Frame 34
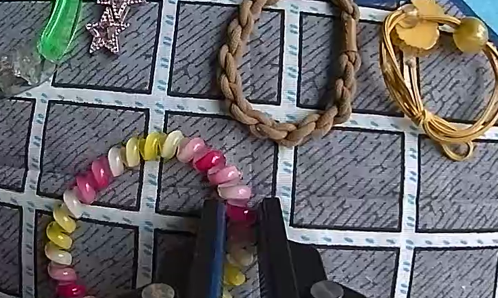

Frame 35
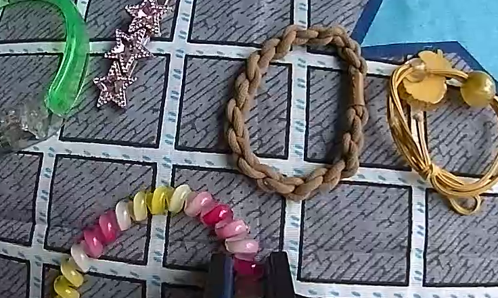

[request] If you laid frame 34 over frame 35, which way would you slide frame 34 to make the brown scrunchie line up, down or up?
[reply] down
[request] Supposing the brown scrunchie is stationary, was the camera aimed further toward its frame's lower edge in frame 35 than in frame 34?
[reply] no
